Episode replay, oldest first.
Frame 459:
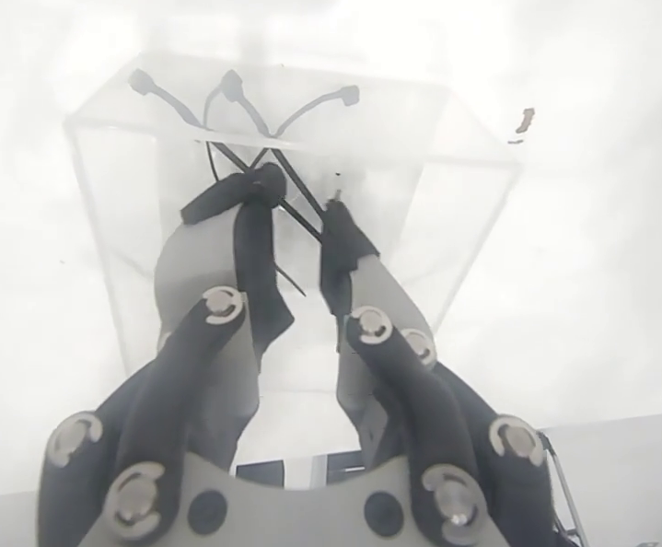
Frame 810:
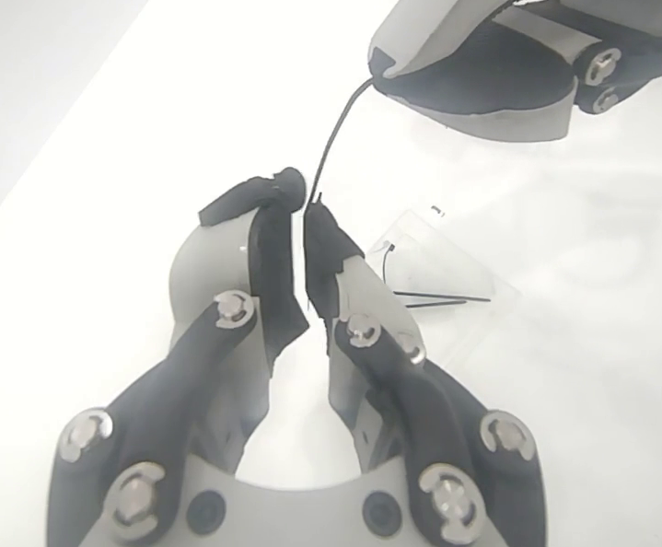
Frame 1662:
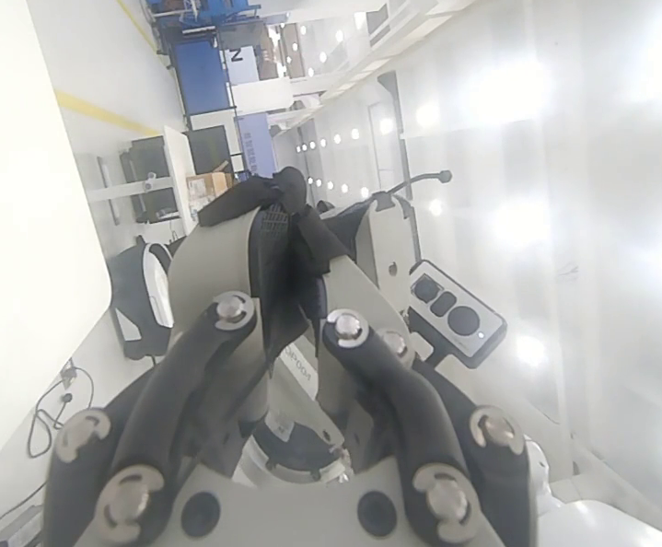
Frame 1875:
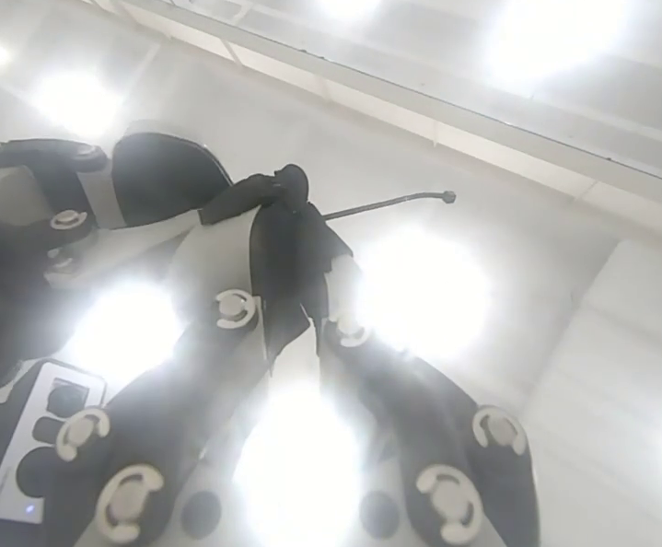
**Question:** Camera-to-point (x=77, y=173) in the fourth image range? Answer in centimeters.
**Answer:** 11.5 cm

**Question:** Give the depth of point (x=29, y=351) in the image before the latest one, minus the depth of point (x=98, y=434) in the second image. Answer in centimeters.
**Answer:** 39.7 cm

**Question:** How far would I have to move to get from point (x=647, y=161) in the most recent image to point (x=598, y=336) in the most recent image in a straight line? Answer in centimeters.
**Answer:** 172.2 cm

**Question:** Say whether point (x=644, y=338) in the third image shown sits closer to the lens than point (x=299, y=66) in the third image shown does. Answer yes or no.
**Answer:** yes

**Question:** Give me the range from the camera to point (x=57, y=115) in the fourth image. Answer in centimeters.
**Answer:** 446.6 cm

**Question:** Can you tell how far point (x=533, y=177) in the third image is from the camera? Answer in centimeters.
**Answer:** 463.0 cm

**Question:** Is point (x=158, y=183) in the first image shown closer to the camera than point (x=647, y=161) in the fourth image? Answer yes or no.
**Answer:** yes

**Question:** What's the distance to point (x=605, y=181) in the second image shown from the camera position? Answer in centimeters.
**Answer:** 32.8 cm

